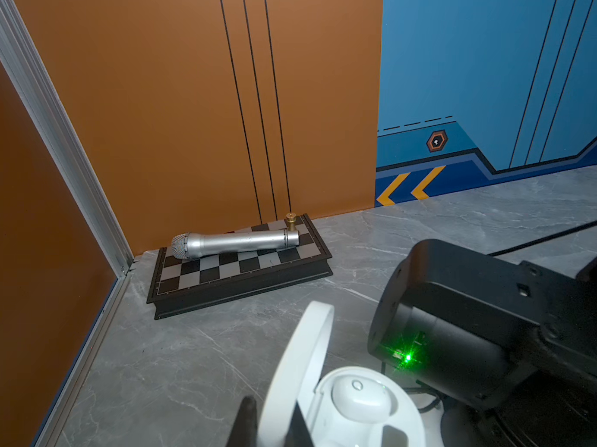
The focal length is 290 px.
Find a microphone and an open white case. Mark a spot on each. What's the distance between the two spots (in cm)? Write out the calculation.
Microphone: pixel (238, 242), depth ≈ 52.3 cm
Open white case: pixel (363, 423), depth ≈ 10.3 cm
Difference across the image ≈ 11.4 cm
Depth difference = 52.3 - 10.3 = 42.0 cm
Total distance = sqrt(difference across the image^2 + depth difference^2) = sqrt(11.4^2 + 42.0^2) = 43.5 cm
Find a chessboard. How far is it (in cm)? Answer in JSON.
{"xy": [224, 272], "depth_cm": 50.3}
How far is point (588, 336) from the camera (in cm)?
12.2
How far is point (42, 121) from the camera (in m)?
0.515
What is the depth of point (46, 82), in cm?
51.1
